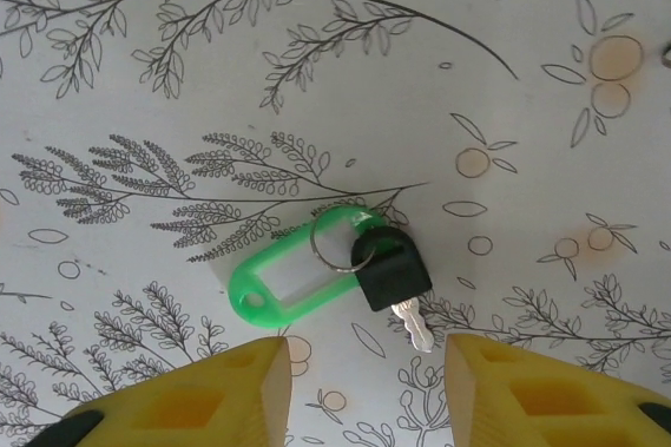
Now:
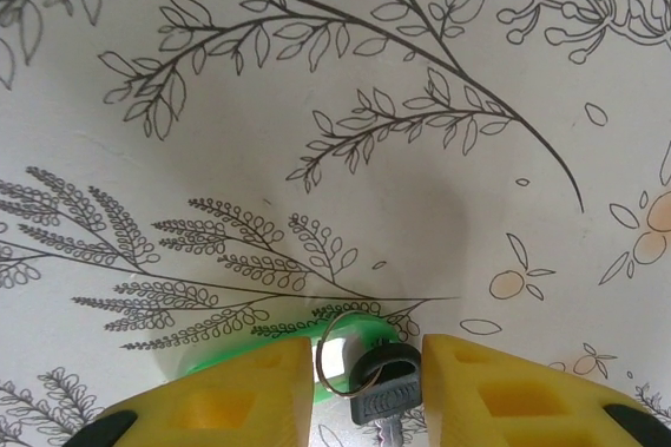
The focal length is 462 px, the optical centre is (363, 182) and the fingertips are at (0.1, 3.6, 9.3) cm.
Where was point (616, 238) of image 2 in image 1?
[566, 97]
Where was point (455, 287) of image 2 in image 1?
[423, 172]
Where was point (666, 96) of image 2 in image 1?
out of view
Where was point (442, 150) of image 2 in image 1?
[366, 56]
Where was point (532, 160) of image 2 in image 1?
[446, 45]
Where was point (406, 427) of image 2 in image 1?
[432, 323]
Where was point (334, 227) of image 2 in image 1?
[305, 137]
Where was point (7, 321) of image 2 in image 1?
[118, 247]
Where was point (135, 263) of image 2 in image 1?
[181, 191]
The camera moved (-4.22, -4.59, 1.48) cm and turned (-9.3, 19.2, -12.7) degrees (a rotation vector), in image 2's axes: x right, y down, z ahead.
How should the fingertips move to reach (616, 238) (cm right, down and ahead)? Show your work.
Match in image 1: (566, 97)
Lens distortion: small
Corrected for the turn = (566, 97) rotated by (9.3, -19.2, 12.7) degrees = (425, 56)
Parallax in x = 425 - 616 = -191 px
Pixels from centre = 425 - 363 = 62 px
Depth = (focal length * move right - pixels from centre * move ahead) / parallax = (462 * (-4.22) - 62 * 1.48) / (-191) = (-1949.64 - 91.76) / (-191) = -2041.4 / (-191) = 10.7 cm
Right of the camera = (x - centre x) * depth / focal length = (616 - 363) * 10.7 / 462 = 5.9 cm
Down from the camera = (y - centre y) * depth / focal length = (238 - 182) * 10.7 / 462 = 1.3 cm
From the fingertips = (right, down, depth) - fingertips = (5.9, 1.3, 10.7) - (0.1, 3.6, 9.3) = (5.8, -2.3, 1.4) cm
Is that point where the fingertips would close? no
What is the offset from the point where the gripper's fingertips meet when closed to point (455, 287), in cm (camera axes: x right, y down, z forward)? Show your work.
Match in image 1: (423, 172)
Lens distortion: small
Corrected for the turn = (423, 172) rotated by (9.3, -19.2, 12.7) degrees = (277, 92)
Parallax in y = 92 - 287 = -195 px
Pixels from centre = 92 - 182 = -90 px
Depth = (focal length * move down - pixels from centre * move ahead) / parallax = (462 * (-4.59) - (-90) * 1.48) / (-195) = (-2120.58 - (-133.2)) / (-195) = -1987.38 / (-195) = 10.2 cm
Right of the camera = (x - centre x) * depth / focal length = (455 - 363) * 10.2 / 462 = 2.0 cm
Down from the camera = (y - centre y) * depth / focal length = (287 - 182) * 10.2 / 462 = 2.3 cm
From the fingertips = (right, down, depth) - fingertips = (2.0, 2.3, 10.2) - (0.1, 3.6, 9.3) = (1.9, -1.3, 0.9) cm
Is that point where the fingertips would close? maybe
